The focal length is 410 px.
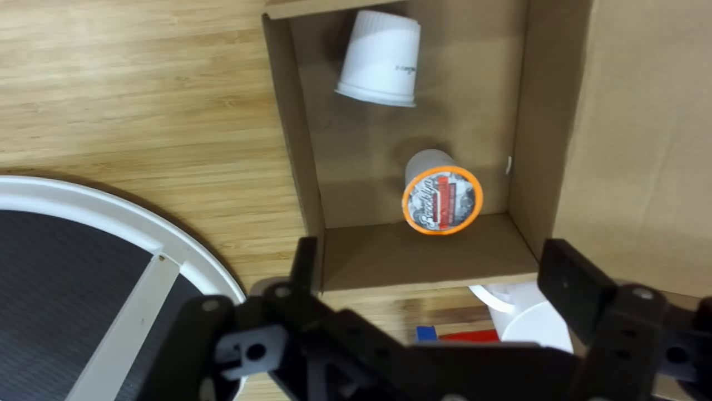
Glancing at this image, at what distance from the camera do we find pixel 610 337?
90 millimetres

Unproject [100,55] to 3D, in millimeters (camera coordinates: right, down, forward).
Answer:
(-158, -91, 254)

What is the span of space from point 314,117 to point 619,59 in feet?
0.571

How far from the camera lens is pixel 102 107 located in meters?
0.271

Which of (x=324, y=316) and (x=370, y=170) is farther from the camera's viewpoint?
(x=370, y=170)

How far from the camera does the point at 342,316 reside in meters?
0.097

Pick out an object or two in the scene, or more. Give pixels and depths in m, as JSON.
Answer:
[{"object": "orange-rimmed Brooklyn coffee pod", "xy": [443, 201], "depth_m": 0.257}, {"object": "shallow cardboard box", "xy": [548, 123], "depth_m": 0.233}, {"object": "white coffee pod", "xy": [381, 59], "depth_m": 0.212}, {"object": "white two-tier stand", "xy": [83, 205], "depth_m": 0.279}, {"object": "white cup", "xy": [537, 329], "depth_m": 0.263}]

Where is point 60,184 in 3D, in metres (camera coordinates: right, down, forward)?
(-0.205, -0.012, 0.283)

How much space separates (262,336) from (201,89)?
20.3 centimetres

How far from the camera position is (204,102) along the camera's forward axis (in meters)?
0.270

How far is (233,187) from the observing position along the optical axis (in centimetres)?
30.4

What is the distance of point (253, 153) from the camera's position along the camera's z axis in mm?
290

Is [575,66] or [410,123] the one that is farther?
[410,123]

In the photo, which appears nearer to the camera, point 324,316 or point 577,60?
point 324,316

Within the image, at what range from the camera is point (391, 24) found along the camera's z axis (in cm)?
21.0

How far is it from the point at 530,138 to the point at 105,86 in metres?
0.274

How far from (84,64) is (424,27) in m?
0.212

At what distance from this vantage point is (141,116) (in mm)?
274
